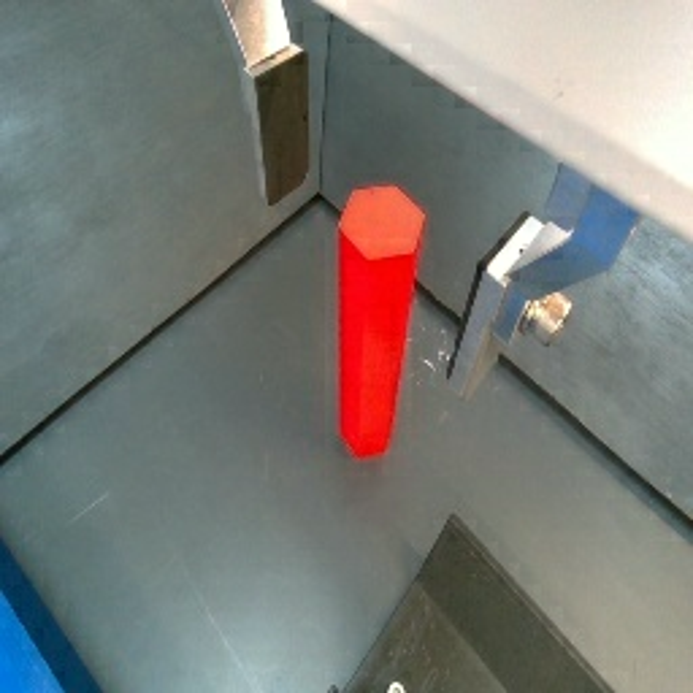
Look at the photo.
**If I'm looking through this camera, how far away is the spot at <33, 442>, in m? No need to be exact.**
0.31

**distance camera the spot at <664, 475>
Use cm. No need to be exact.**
28

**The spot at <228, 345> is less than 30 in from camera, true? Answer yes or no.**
yes

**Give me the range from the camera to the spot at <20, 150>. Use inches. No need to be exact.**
12

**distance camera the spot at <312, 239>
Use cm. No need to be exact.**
41

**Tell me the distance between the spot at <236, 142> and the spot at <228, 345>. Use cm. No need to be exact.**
14

